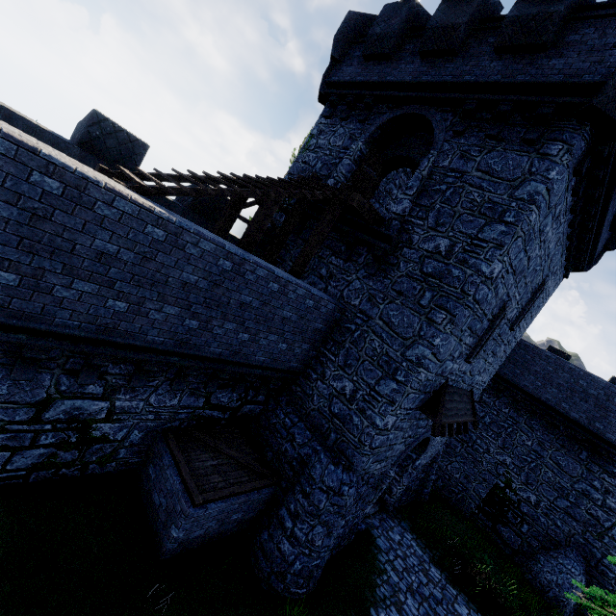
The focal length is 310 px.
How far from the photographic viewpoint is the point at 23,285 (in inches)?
180

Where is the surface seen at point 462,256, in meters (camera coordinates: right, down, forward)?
(4.15, -1.38, 8.28)

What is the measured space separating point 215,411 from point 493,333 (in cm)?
947

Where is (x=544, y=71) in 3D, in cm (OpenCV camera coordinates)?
(598, -598, 780)

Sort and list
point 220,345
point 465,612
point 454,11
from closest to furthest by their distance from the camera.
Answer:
point 220,345
point 454,11
point 465,612

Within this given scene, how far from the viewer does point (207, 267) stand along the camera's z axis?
6289mm

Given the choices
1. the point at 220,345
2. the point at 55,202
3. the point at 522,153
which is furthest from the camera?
the point at 522,153

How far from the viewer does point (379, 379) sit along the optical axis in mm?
8766

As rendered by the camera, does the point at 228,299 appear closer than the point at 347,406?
Yes

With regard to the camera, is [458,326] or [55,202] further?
[458,326]

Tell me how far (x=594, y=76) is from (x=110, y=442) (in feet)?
46.8

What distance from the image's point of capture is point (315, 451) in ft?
29.5

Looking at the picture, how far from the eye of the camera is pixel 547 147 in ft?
25.4

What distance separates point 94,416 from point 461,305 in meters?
9.21

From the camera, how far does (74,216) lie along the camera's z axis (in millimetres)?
4559

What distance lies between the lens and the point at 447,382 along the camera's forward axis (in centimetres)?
1005

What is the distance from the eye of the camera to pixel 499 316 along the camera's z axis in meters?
10.1

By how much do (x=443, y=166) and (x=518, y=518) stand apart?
18.9m

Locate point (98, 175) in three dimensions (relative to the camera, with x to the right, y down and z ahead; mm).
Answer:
(-3295, -2083, 4848)

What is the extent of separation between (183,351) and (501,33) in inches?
463

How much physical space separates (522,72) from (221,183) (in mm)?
8393

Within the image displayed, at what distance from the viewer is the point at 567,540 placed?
15.5 m

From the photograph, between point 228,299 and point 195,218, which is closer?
point 228,299
